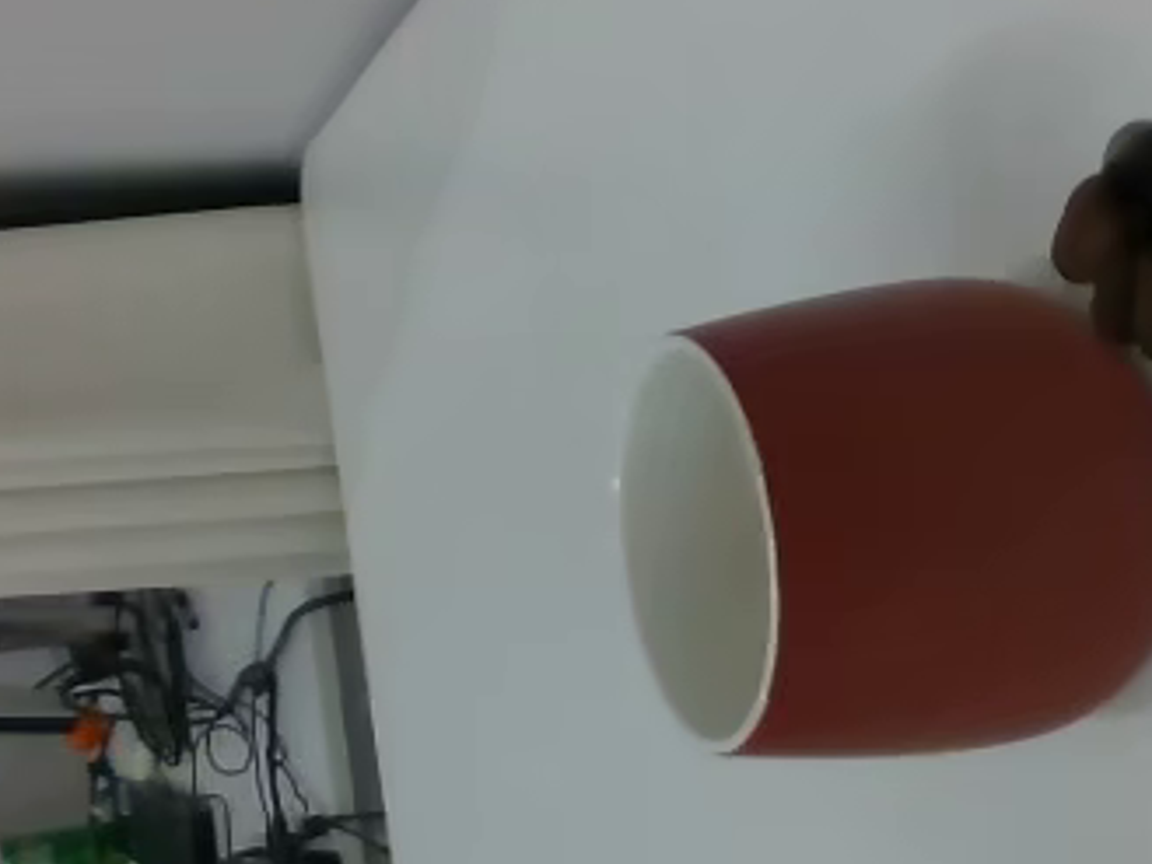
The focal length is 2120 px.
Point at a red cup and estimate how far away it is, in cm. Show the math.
Location: (908, 494)
Edge pixels: (874, 291), (931, 749)
Span in pixels = sqrt((931 - 874)^2 + (749 - 291)^2) = 462 px
Actual span ≈ 8.8 cm
Distance = focal length * actual span / span in pixels = 2120 * 8.8 / 462 = 40.4 cm
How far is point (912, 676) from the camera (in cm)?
38.7
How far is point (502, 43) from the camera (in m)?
0.72
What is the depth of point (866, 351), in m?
0.39
